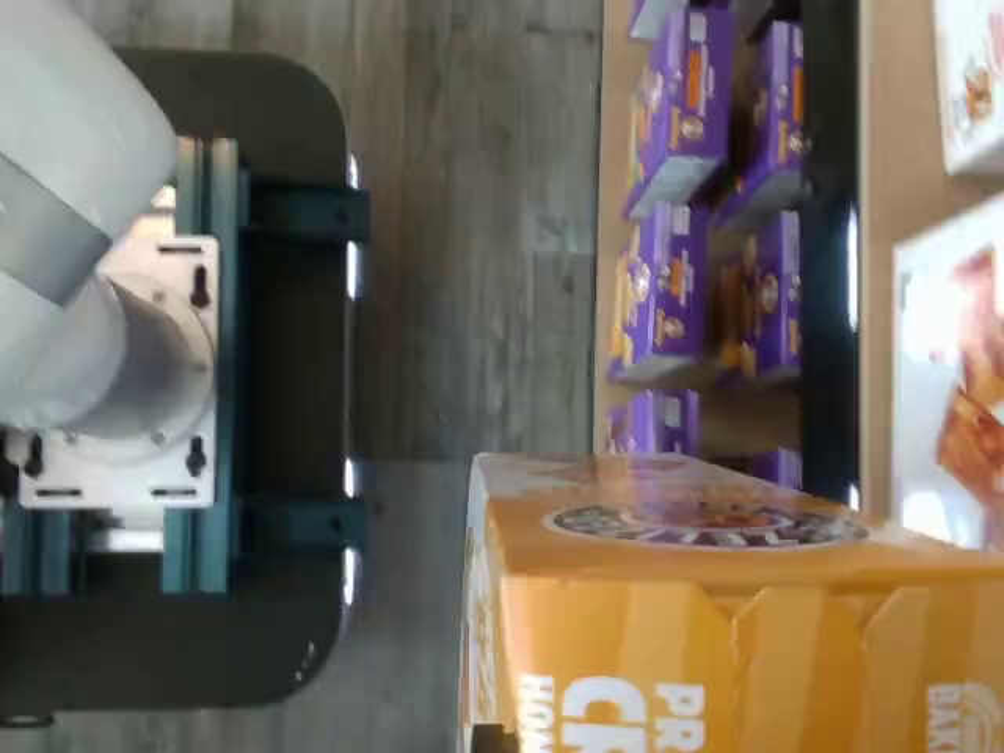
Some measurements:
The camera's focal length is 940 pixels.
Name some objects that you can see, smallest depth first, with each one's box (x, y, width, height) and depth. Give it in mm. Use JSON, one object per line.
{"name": "white food box", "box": [893, 195, 111, 356], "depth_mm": 326}
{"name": "purple box", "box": [607, 391, 93, 66], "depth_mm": 822}
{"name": "purple box", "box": [712, 449, 90, 42], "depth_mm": 826}
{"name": "purple box", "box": [609, 204, 100, 177], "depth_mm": 828}
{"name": "purple box", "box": [624, 8, 110, 212], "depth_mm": 847}
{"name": "purple box", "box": [715, 22, 91, 210], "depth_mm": 875}
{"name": "purple box", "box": [715, 212, 87, 172], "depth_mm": 904}

